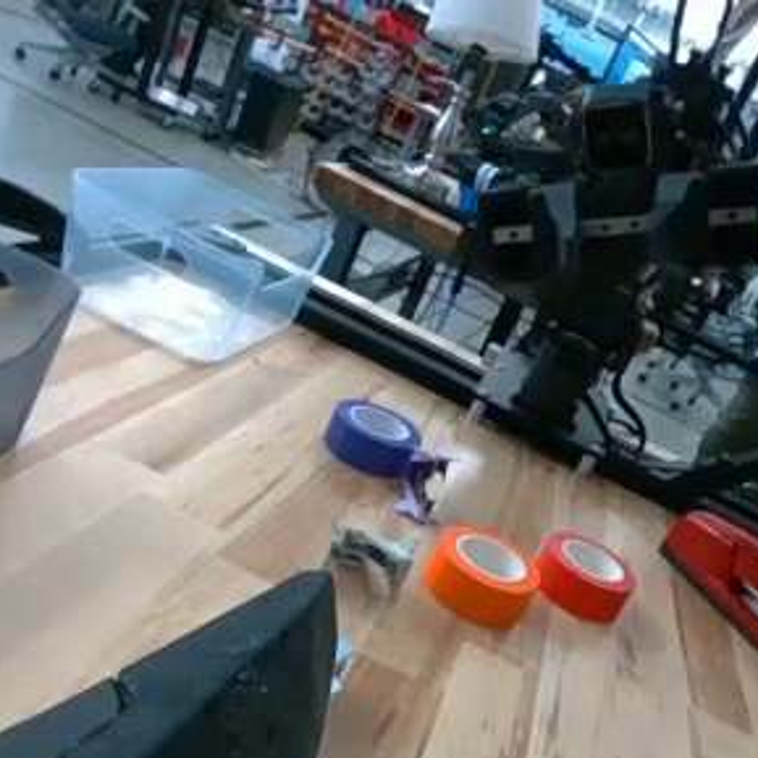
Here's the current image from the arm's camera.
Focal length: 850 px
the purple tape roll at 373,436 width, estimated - 0.059 m
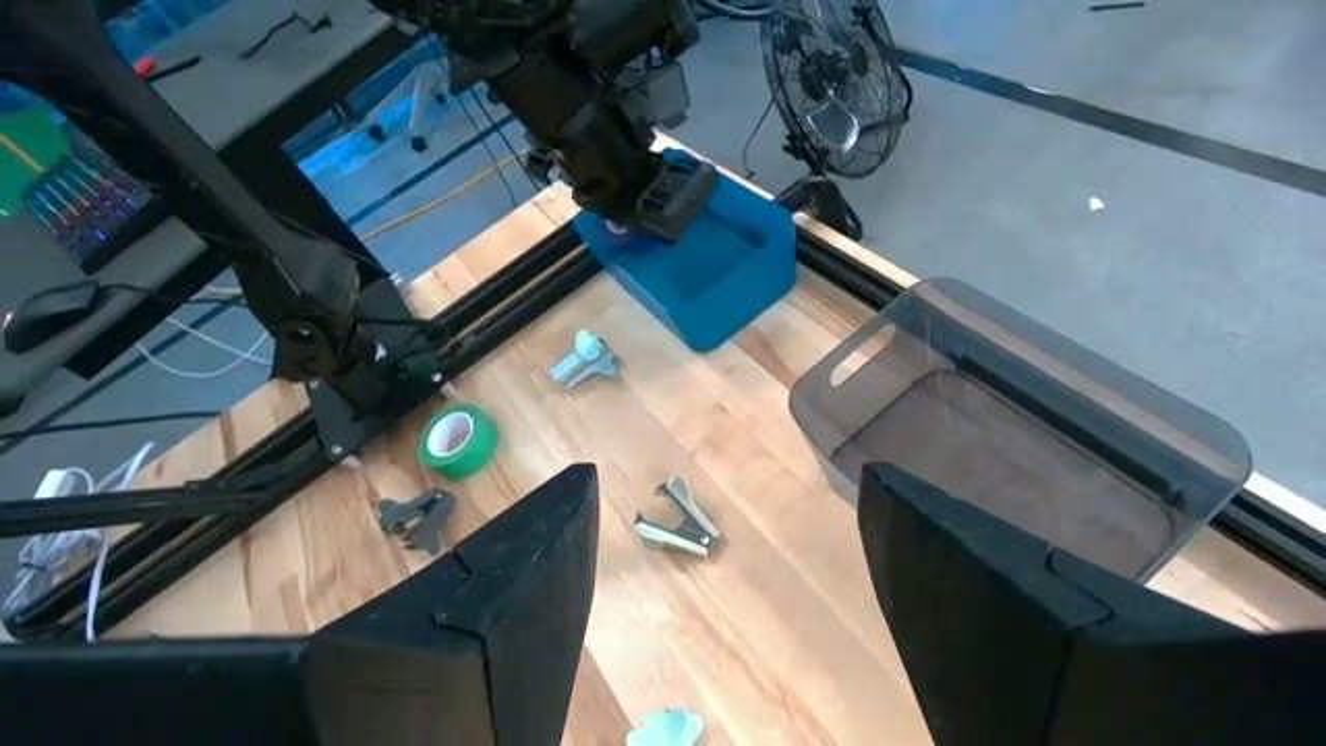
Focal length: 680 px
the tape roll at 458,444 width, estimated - 0.059 m
